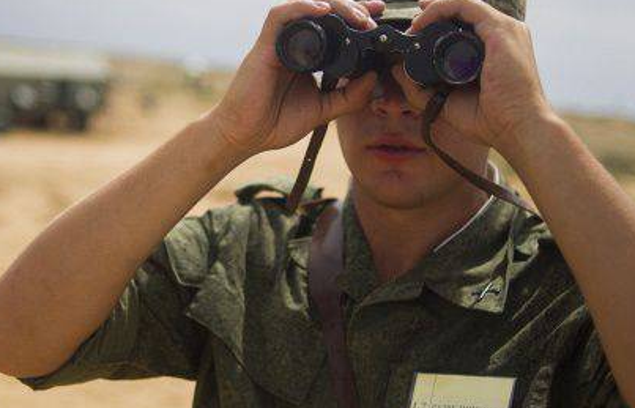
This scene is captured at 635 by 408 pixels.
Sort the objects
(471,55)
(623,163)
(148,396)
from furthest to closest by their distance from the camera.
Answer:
(623,163)
(148,396)
(471,55)

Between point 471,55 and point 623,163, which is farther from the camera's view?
point 623,163

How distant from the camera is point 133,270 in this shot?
1702 mm

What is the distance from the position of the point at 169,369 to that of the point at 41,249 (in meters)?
0.45

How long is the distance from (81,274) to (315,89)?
682 mm

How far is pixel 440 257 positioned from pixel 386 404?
34cm

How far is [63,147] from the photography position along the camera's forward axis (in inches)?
595

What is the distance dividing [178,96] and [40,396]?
95.2ft

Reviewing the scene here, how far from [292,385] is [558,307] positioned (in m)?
0.59

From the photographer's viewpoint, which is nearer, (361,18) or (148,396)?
(361,18)

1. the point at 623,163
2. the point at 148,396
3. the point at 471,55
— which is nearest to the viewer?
the point at 471,55

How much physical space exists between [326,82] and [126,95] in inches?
1199

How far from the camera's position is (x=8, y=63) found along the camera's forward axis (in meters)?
16.5

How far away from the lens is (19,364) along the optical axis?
1714 mm

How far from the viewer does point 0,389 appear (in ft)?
16.7

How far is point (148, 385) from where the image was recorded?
5545 millimetres

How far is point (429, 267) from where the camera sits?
1807 mm

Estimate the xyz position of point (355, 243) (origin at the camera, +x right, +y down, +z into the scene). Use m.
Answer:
(0.09, 0.09, 1.93)

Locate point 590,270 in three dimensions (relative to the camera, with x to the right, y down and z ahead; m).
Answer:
(0.48, 0.12, 1.49)

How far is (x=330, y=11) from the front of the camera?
173 cm

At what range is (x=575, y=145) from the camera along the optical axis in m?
1.55

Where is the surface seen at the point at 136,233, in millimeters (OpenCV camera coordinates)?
(-386, 64, 1685)

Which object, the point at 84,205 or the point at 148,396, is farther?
the point at 148,396
